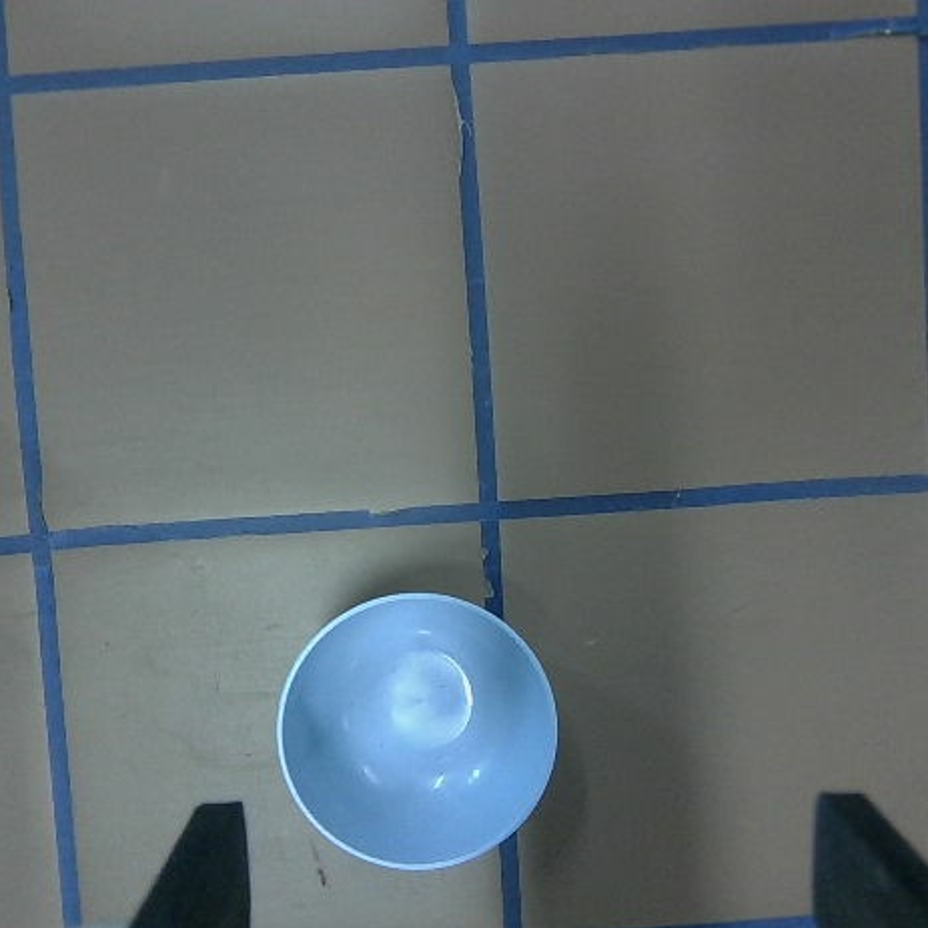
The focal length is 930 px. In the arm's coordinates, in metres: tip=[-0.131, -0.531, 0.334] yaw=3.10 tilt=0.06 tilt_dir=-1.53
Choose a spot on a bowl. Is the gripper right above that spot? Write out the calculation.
Bowl: at (417, 720)
Where the gripper would land: (479, 559)
Offset right in the picture ≈ -0.034 m
Offset up in the picture ≈ -0.088 m
Picture right, in the arm's axes = (cos(yaw), sin(yaw)) = (cos(3.10), sin(3.10)) = (-0.999, 0.042)
Picture up, in the arm's axes = (-sin(yaw), cos(yaw)) = (-0.042, -0.999)
Move = offset right × picture right + offset up × picture up = -0.034 × (-0.999, 0.042) + (-0.088) × (-0.042, -0.999) = (0.038, 0.086) m
New position = tip + move = (-0.131, -0.531) + (0.038, 0.086) = (-0.093, -0.445) m
Distance to move = √(0.038² + 0.086²) = 0.094 m
Lined up (within 0.02 m)? 0.094 ≥ 0.02, so no
